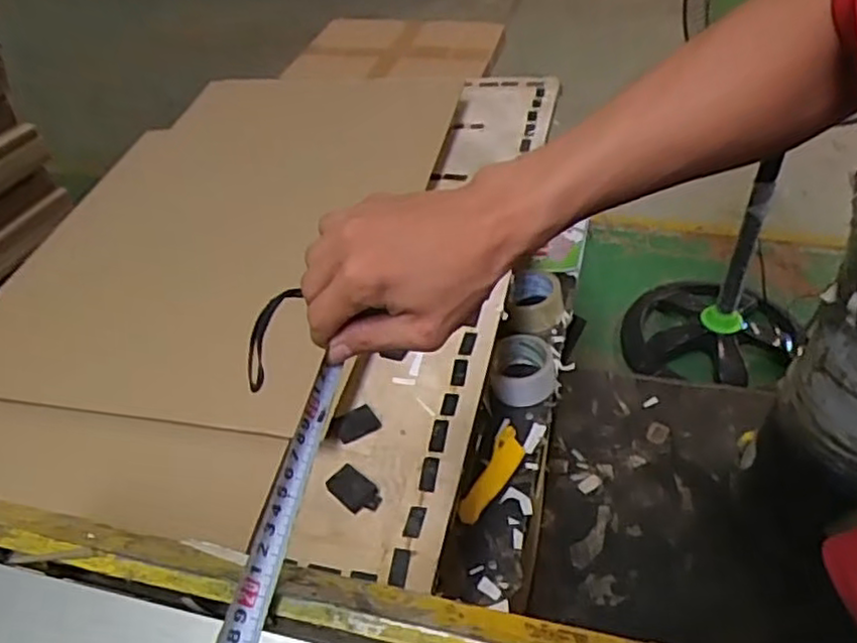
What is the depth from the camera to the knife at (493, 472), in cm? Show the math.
Edge pixels: (513, 427), (461, 522)
Actual size across the line of sight ≈ 14.0 cm
Size in the image = √((513 − 461)² + (522 − 427)²) = 108 px
Focal length ≈ 680 px
Depth = focal length × actual size / size in the image = 680 × 14.0 / 108 = 88.1 cm
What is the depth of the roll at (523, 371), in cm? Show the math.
Edge pixels: (523, 334), (523, 408)
Actual size across the line of sight ≈ 10.9 cm
Size in the image = 408 − 334 = 74 px
Depth = focal length × actual size / size in the image = 680 × 10.9 / 74 = 100.2 cm
